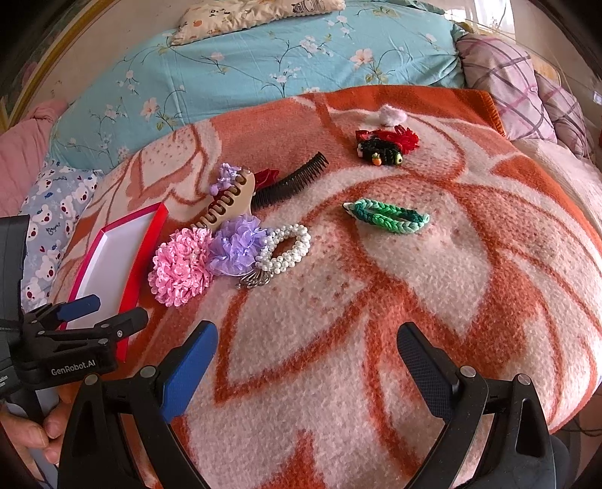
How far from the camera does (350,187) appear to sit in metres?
0.29

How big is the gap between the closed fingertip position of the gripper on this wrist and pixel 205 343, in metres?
0.06

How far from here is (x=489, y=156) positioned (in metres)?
0.27

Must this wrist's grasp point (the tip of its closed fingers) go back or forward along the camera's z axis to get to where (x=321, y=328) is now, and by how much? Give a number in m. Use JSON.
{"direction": "forward", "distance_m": 0.042}

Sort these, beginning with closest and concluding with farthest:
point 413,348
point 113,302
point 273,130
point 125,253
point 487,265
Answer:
point 413,348
point 487,265
point 113,302
point 125,253
point 273,130

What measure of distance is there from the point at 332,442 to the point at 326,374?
0.05 metres

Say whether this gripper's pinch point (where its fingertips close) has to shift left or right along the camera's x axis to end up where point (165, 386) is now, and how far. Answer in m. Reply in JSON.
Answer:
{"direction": "left", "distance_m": 0.049}

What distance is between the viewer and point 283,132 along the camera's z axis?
435mm

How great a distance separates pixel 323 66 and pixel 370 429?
0.69m

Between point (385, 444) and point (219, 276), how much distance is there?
0.748ft

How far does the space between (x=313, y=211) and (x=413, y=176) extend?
0.482 ft

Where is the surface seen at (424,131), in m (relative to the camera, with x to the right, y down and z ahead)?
(0.224, -0.238, 0.348)

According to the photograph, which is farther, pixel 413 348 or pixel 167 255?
pixel 167 255

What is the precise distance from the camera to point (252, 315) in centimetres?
19.7

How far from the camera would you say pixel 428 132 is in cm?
34.5

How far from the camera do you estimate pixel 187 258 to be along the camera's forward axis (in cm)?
22.9

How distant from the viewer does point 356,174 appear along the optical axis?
29.9 cm

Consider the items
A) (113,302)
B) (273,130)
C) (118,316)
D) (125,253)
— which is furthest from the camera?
(273,130)

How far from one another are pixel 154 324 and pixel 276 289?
18.7 centimetres

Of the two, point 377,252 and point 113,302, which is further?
point 113,302

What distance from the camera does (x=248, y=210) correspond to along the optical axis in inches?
11.58

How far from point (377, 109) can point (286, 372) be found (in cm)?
54.0

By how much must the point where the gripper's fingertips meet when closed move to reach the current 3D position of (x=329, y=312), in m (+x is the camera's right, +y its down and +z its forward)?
(0.018, 0.006, 0.049)

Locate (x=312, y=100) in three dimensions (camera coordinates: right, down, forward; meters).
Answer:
(0.016, -0.379, 0.465)

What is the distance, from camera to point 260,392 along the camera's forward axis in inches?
5.94

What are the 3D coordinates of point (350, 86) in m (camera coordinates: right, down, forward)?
(0.118, -0.454, 0.484)

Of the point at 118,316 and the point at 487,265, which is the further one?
the point at 487,265
